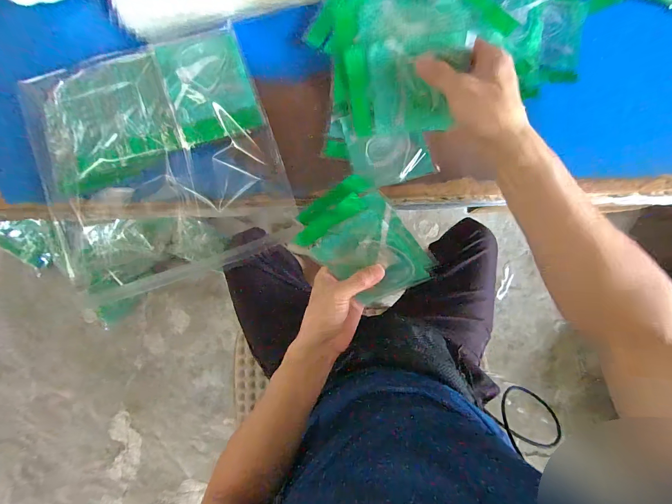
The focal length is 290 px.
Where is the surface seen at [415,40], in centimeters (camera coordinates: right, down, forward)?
(8.4, -22.3, 31.2)

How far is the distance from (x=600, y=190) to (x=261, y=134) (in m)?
0.460

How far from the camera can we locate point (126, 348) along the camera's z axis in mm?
1188

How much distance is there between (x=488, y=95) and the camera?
274 millimetres

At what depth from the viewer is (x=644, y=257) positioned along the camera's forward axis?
26.9 cm

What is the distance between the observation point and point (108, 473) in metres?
1.116

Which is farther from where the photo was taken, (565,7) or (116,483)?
(116,483)

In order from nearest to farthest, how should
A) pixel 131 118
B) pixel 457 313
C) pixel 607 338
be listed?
pixel 607 338, pixel 131 118, pixel 457 313

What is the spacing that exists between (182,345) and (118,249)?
567mm

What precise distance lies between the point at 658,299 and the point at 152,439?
5.198 feet

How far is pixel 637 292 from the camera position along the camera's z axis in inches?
10.58

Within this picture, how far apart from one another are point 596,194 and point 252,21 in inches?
20.56

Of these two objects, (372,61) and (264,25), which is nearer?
(372,61)

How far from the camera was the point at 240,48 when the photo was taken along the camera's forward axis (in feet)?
1.291

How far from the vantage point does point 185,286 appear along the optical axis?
4.320 feet

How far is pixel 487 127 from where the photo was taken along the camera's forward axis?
0.912 ft

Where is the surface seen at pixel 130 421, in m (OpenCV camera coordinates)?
(-0.799, 0.659, 1.144)

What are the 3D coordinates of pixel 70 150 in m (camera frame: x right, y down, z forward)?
(-0.341, -0.130, 0.378)

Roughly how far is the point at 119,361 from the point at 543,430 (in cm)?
159.5

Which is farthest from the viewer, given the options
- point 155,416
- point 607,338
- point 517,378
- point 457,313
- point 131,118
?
point 155,416

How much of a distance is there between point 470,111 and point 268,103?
25.6 centimetres

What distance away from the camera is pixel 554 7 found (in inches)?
15.89
